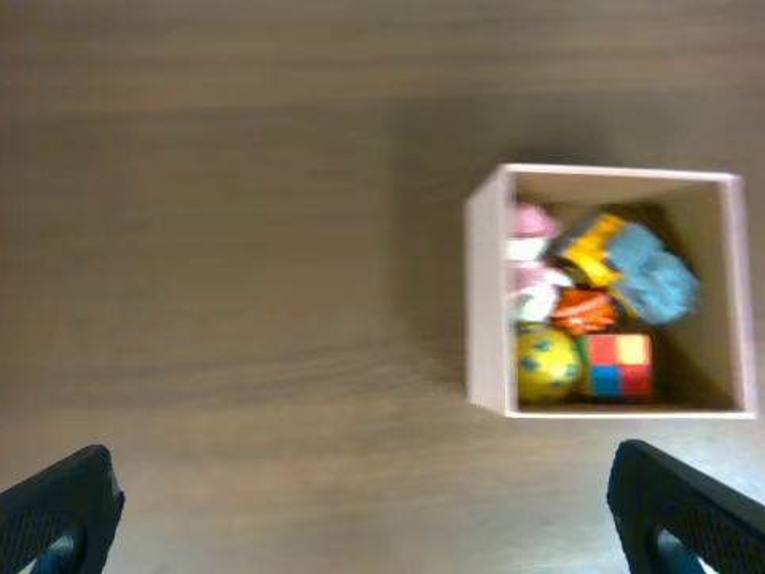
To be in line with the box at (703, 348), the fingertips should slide 28 cm to the right.
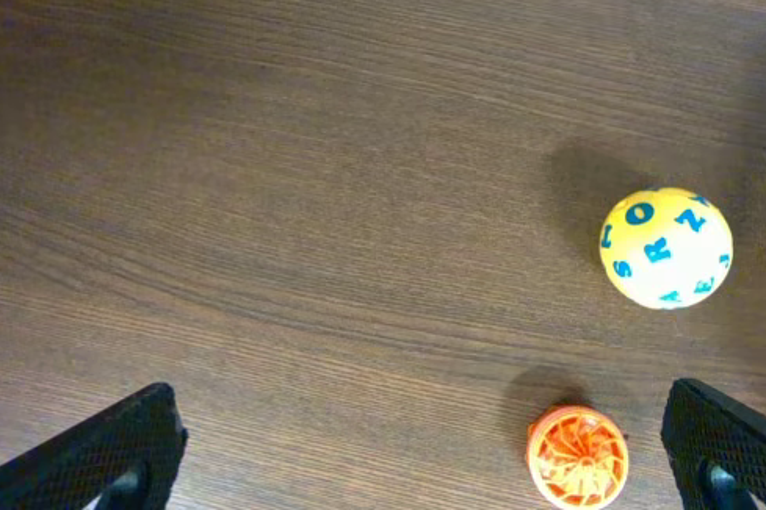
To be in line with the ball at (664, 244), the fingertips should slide 12 cm to the right.
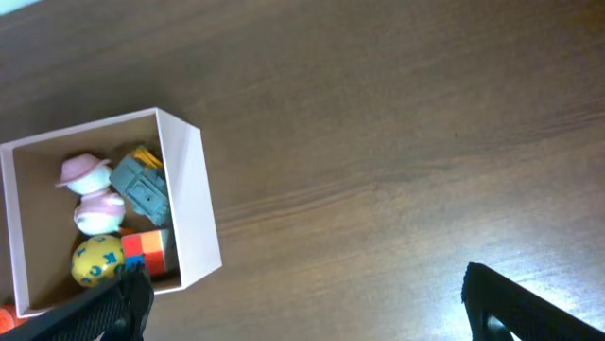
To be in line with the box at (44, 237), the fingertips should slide 30 cm to the left.
